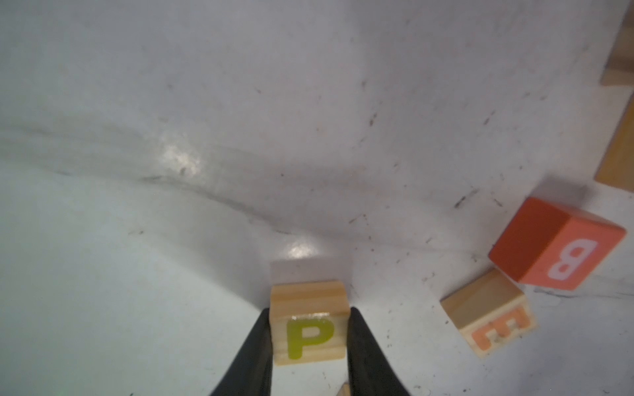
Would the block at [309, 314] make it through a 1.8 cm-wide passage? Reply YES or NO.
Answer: NO
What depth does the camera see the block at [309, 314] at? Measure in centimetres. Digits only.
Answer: 8.3
